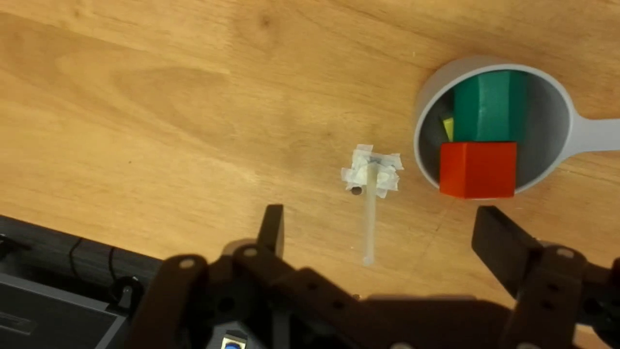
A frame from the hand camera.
how much farther the point at (127, 239) is than the yellow block near (449, 128) - 6 in
point-to-point distance the red block near (479, 169)–the yellow block near (449, 128) - 2 in
distance camera to the green block near (489, 106) - 8 in
the red block near (479, 169) depth value - 8 in
the point at (139, 282) minus the point at (160, 92) depth - 50 in
the point at (532, 153) z-depth - 8 in
estimated depth of the point at (594, 159) - 11 in
